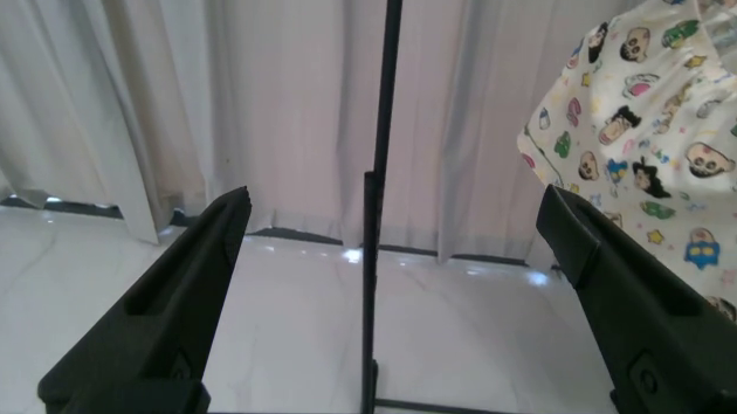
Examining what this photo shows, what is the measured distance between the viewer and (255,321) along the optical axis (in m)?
1.268

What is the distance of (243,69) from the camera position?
52.29 inches

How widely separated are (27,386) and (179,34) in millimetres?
1143

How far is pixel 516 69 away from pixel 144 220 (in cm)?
153.7

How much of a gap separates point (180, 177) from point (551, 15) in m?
1.517

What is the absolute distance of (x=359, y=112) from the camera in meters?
1.355

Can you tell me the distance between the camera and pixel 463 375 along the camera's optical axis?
112.6cm

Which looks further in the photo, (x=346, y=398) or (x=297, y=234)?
(x=297, y=234)

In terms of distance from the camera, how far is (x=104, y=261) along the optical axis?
148.2cm

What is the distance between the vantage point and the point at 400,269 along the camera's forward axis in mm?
1521

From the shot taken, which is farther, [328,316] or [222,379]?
[328,316]

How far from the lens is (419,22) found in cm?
118.1

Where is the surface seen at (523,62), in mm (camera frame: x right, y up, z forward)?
(512, 477, 1247)

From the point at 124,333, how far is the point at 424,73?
4.177 feet

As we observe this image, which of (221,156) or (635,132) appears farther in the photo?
(221,156)

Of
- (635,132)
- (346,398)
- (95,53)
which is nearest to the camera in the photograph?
(635,132)

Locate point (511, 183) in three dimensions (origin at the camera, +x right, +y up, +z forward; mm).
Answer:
(542, 89, 1429)

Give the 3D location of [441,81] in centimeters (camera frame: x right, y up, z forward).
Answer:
(24.7, 42.3, 127.6)

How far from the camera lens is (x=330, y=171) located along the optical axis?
4.914ft

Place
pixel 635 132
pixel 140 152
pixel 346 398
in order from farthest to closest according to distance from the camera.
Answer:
1. pixel 140 152
2. pixel 346 398
3. pixel 635 132

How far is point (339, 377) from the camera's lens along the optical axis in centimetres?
110.3

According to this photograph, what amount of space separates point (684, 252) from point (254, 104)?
1.303 metres

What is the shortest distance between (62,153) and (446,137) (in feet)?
5.224
